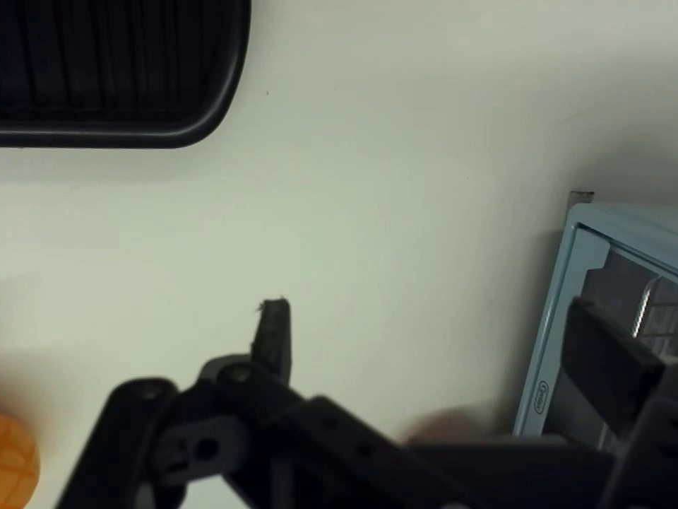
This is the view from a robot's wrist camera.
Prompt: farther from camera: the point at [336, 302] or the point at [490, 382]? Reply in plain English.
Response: Comparing how far the point at [336, 302] and the point at [490, 382] are from the camera, the farther is the point at [490, 382].

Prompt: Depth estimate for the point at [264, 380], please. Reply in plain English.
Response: The point at [264, 380] is at a depth of 114mm.

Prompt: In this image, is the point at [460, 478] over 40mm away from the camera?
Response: yes

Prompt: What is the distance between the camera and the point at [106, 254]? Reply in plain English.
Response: The depth of the point at [106, 254] is 318mm.

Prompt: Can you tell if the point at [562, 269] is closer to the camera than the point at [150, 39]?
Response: no

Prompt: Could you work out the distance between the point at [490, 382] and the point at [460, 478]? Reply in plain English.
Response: A straight line from the point at [490, 382] to the point at [460, 478] would be 361mm long.

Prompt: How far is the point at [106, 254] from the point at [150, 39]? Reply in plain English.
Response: Taking depth into account, the point at [106, 254] and the point at [150, 39] are 130mm apart.

